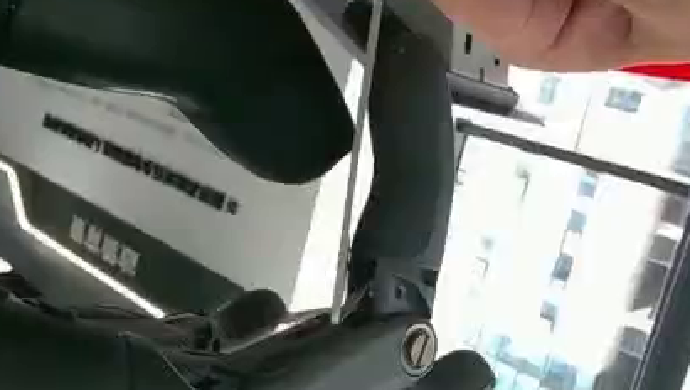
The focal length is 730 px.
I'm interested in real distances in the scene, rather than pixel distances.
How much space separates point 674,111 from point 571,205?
0.685 m

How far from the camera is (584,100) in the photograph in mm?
3719

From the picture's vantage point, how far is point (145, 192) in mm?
4103

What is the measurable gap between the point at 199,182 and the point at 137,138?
603 millimetres

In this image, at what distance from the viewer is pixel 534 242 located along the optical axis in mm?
3852

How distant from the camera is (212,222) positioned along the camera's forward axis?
12.346ft

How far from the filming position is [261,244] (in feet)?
11.680

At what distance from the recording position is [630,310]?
3531 millimetres

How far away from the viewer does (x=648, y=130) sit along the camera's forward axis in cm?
351.0

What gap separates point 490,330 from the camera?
3994mm

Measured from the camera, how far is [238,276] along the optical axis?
3650mm

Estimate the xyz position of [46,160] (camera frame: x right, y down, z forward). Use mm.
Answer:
(-1921, -224, 4734)

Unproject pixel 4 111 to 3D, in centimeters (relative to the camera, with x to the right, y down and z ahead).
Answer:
(-235.7, -57.9, 508.4)

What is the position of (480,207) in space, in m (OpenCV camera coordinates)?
(0.759, 0.069, 4.058)
